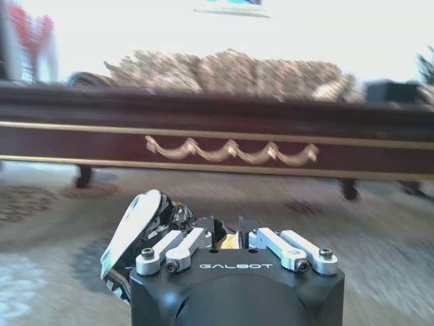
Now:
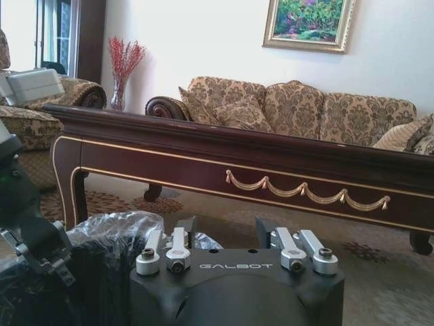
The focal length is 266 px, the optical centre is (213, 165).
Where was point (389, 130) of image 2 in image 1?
[316, 89]
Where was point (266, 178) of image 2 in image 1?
[193, 142]
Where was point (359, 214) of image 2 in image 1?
[290, 168]
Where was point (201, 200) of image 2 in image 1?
[141, 180]
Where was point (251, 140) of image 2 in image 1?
[171, 102]
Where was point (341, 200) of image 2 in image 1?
[272, 157]
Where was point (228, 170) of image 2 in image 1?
[149, 138]
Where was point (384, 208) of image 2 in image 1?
[313, 159]
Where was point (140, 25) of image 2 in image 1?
out of view
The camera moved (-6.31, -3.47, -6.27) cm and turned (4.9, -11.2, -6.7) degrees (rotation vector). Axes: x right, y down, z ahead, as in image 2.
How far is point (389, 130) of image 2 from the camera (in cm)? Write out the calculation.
Match in image 1: (316, 89)
Lens distortion: small
With the camera's turn undone = (316, 89) rotated by (-4.9, 11.2, 6.7) degrees = (387, 123)
Disparity in y = 123 − 130 = -7 px, too small to triangulate
Depth by eye ≈ 213.6 cm
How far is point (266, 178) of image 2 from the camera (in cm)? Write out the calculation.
Match in image 1: (193, 142)
Lens distortion: small
With the camera's turn undone = (193, 142) rotated by (-4.9, 11.2, 6.7) degrees = (247, 166)
Disparity in x = 247 − 266 = -19 px
Pixels from centre = 247 − 213 = 34 px
Depth = (focal length × move right − pixels from centre × move ahead) ÷ disparity = (266 × (-6.31) − 34 × (-6.27)) ÷ (-19) = (-1678.46 − (-213.18)) ÷ (-19) = -1465.28 ÷ (-19) = 77.1 cm
